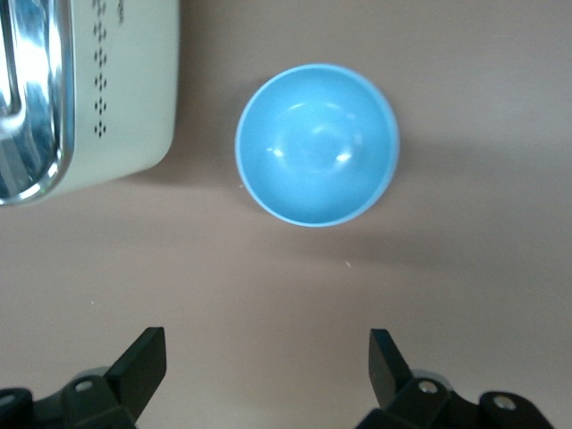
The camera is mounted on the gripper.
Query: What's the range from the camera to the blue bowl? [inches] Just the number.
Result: 12.9
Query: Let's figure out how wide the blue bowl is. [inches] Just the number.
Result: 5.4
